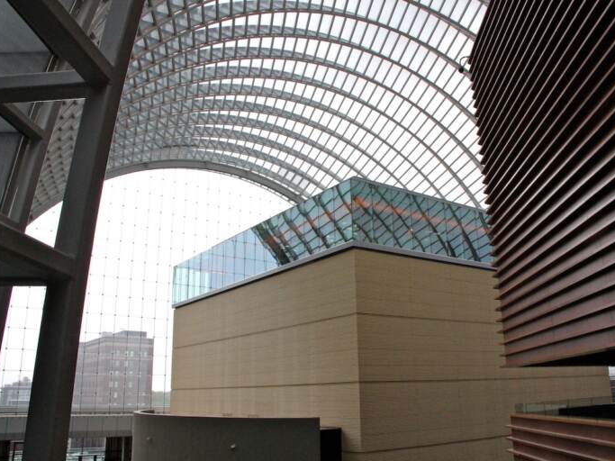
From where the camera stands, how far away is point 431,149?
49996mm

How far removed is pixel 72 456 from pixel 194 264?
77.1 ft

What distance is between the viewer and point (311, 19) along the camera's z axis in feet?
124

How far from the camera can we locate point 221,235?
55.7 metres

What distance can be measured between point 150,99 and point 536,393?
104 ft

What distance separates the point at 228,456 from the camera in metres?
16.8

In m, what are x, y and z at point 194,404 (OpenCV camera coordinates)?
(-5.08, 7.81, 25.70)

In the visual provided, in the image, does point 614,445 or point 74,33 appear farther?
point 614,445

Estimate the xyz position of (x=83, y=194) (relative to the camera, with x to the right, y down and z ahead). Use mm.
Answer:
(-2079, -338, 5346)

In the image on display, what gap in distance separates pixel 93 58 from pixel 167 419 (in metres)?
15.8

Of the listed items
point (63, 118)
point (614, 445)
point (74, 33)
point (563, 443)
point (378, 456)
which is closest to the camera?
point (74, 33)

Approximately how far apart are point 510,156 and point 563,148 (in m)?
2.62

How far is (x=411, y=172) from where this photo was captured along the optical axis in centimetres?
5464

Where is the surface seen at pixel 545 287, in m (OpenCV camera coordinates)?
(4.19, 1.01, 9.96)

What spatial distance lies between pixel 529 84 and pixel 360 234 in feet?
29.0

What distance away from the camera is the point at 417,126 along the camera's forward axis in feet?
161

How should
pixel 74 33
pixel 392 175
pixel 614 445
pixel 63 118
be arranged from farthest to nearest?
pixel 392 175 → pixel 63 118 → pixel 614 445 → pixel 74 33

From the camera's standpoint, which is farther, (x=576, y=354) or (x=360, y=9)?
(x=360, y=9)

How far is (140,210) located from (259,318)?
3319 centimetres

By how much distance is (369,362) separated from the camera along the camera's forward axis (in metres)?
16.9

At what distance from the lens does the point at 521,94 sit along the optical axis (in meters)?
10.5

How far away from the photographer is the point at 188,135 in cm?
5125

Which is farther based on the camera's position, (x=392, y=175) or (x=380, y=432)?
(x=392, y=175)
